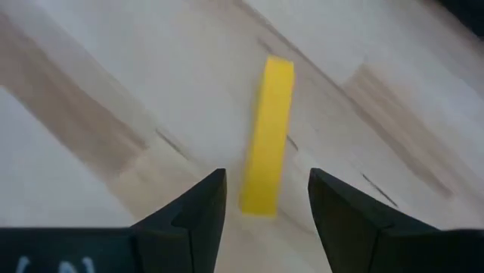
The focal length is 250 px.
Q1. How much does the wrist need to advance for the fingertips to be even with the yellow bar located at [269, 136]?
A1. 0.8cm

